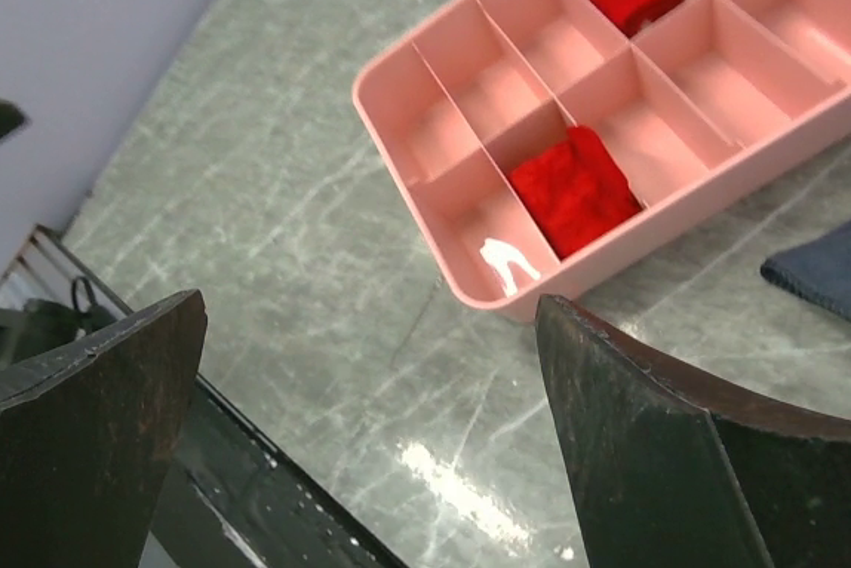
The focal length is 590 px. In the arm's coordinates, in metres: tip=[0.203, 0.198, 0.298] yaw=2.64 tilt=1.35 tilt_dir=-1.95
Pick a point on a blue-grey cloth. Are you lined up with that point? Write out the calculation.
Blue-grey cloth: at (813, 272)
Where the gripper would land, going straight down: (595, 427)
Error right in the image ≈ 0.136 m
Error up in the image ≈ 0.075 m
Image right, in the arm's axes = (cos(yaw), sin(yaw)) = (cos(2.64), sin(2.64)) = (-0.877, 0.481)
Image up, in the arm's axes = (-sin(yaw), cos(yaw)) = (-0.481, -0.877)
Move = error right · image right + error up · image up = 0.136 · (-0.877, 0.481) + 0.075 · (-0.481, -0.877) = (-0.155, 0.000) m
Goal = tip + move = (0.203, 0.198) + (-0.155, 0.000) = (0.048, 0.198) m
Distance to move = √((-0.155)² + 0.000²) = 0.155 m
Lined up (within 0.02 m)? 0.155 ≥ 0.02, so no
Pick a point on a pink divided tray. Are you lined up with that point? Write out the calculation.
Pink divided tray: at (727, 91)
Where the gripper would land, going straight down: (595, 427)
Error right in the image ≈ 0.124 m
Error up in the image ≈ 0.220 m
Image right, in the arm's axes = (cos(yaw), sin(yaw)) = (cos(2.64), sin(2.64)) = (-0.877, 0.481)
Image up, in the arm's axes = (-sin(yaw), cos(yaw)) = (-0.481, -0.877)
Move = error right · image right + error up · image up = 0.124 · (-0.877, 0.481) + 0.220 · (-0.481, -0.877) = (-0.215, -0.133) m
Goal = tip + move = (0.203, 0.198) + (-0.215, -0.133) = (-0.012, 0.065) m
Distance to move = √((-0.215)² + (-0.133)²) = 0.253 m
Lined up (within 0.02 m)? 0.253 ≥ 0.02, so no
